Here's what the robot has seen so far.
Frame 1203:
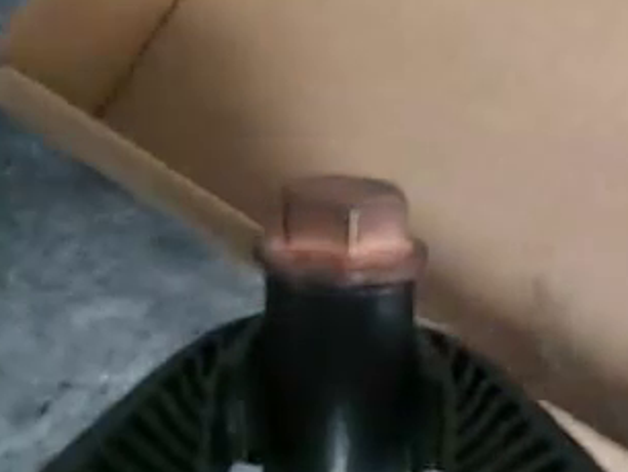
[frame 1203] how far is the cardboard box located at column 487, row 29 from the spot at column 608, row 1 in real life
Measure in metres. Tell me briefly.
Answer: Straight line: 0.031 m.
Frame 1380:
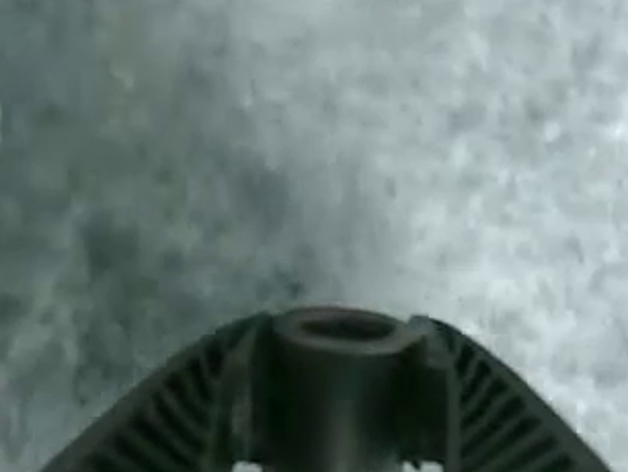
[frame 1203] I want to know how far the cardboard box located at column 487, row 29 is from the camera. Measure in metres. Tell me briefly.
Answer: Approximately 0.210 m.
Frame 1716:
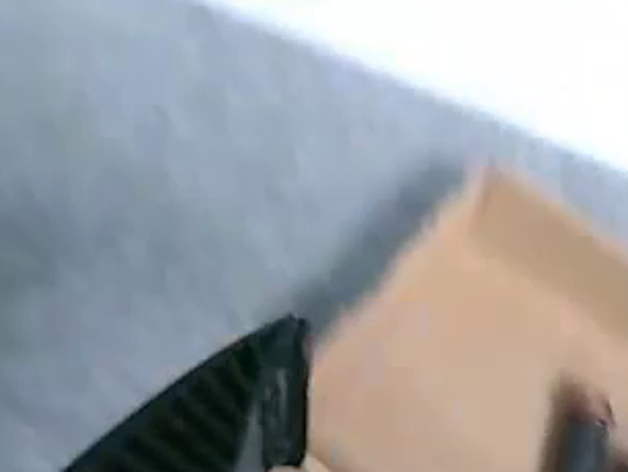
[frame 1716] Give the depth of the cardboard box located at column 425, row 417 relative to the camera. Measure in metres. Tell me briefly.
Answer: Somewhere near 0.387 m.
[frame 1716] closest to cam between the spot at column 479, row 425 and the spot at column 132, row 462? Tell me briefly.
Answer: The spot at column 132, row 462 is closer to the camera.
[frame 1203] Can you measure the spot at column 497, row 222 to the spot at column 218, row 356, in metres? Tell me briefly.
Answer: Close to 0.103 m.
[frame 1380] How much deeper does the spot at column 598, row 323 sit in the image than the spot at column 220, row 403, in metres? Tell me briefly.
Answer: Estimated 0.045 m.
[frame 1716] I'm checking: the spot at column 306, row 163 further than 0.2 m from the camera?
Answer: yes
